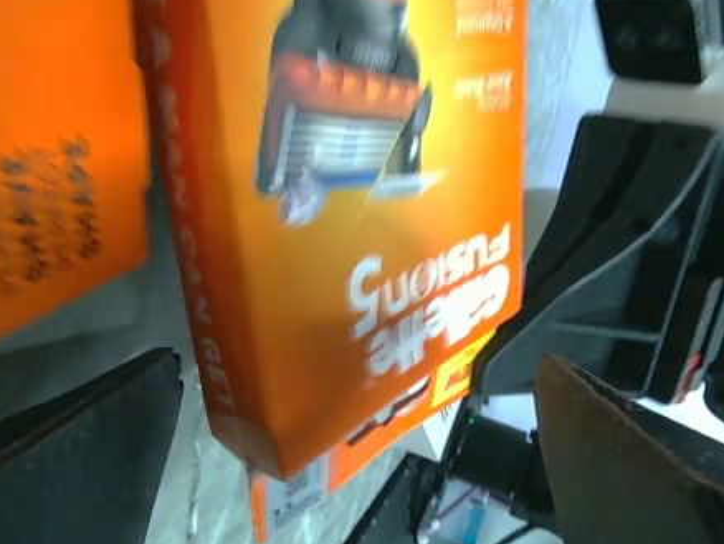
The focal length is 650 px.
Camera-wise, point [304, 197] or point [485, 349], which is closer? point [304, 197]
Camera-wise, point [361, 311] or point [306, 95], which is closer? point [306, 95]
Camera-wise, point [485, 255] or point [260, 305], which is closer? point [260, 305]
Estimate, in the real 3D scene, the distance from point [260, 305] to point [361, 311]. 3 cm
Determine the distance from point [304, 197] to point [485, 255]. 7 cm
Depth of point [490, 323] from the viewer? 18 cm
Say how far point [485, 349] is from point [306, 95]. 11 cm
